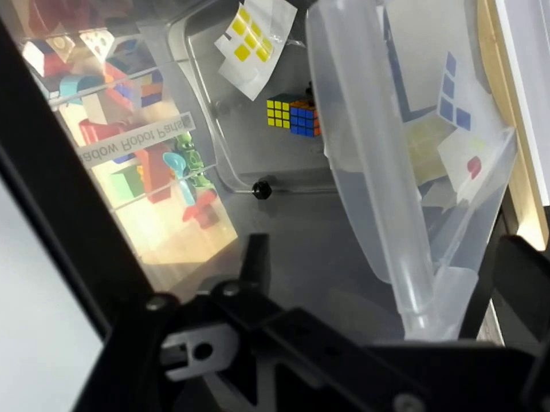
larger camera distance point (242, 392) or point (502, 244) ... Point (502, 244).
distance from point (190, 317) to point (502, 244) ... 11.5 centimetres.
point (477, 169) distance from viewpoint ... 30.1 centimetres.
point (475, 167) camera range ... 30.1 centimetres.
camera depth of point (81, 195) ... 11.6 centimetres.
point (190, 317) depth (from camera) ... 11.3 centimetres.
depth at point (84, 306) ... 11.6 centimetres.
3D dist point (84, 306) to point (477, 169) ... 27.8 centimetres.
